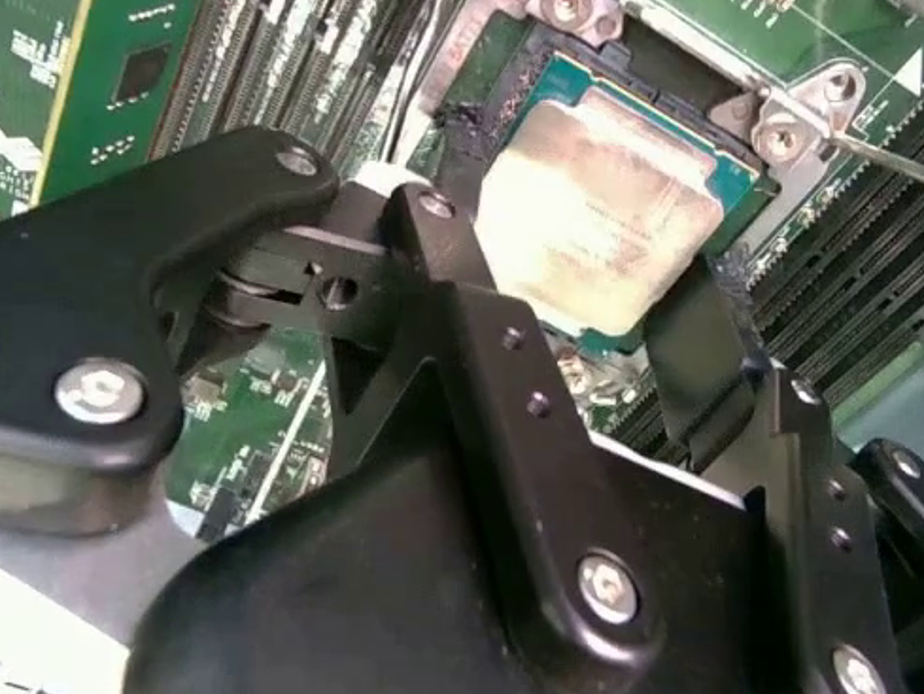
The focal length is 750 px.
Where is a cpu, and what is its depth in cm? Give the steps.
Position in the image: (594, 207)
Edge pixels: (499, 153), (686, 265)
Size in pixels = √((686 − 499)² + (265 − 153)²) = 218 px
True size ≈ 4.2 cm
Depth = focal length × true size ÷ size in pixels = 750 × 4.2 ÷ 218 = 14.4 cm
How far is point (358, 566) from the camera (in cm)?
6.1
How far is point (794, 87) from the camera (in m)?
0.136
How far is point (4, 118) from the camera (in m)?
0.148
